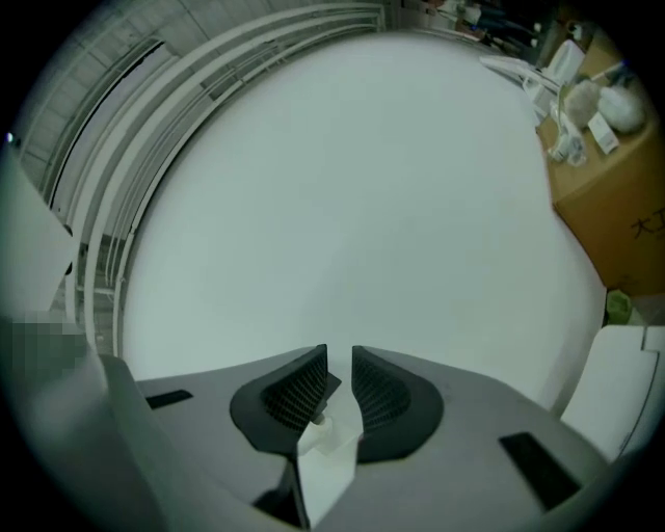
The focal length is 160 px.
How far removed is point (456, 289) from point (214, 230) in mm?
703

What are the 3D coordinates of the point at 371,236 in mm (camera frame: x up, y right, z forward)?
(65, 83, 337)

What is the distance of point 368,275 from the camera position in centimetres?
32.4

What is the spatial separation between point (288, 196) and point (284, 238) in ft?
0.403

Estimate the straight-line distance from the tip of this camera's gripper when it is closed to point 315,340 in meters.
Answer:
0.241

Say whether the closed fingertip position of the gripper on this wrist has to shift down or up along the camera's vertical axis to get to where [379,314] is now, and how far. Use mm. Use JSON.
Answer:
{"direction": "down", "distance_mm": 47}

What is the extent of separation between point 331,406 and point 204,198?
0.806 metres

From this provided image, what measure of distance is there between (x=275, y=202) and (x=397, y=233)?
1.079 feet

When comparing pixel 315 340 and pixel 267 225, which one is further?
pixel 267 225

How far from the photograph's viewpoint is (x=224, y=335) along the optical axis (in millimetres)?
367

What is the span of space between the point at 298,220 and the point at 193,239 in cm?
44.1

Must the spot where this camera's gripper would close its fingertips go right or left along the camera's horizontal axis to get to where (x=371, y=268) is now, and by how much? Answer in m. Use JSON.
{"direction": "right", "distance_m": 0.087}

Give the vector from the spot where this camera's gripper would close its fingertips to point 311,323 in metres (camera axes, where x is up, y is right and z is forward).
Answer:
(-0.073, -0.042, 0.220)

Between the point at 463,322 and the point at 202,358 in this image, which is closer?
the point at 463,322

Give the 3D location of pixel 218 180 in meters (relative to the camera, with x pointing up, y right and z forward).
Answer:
(0.339, -0.457, 0.493)

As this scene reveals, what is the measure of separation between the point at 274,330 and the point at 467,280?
1.485 feet

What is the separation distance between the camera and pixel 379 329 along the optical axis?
302 millimetres

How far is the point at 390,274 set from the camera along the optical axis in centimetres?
31.6

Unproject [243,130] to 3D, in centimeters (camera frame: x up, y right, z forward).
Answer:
(65.0, -43.2, 54.7)

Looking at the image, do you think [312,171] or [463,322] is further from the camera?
[312,171]

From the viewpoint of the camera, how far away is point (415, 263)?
311 millimetres

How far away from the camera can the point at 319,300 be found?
1.088 ft

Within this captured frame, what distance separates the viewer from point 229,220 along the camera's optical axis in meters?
0.433

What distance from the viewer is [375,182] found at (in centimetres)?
35.9

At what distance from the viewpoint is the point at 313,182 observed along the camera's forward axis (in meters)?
0.392
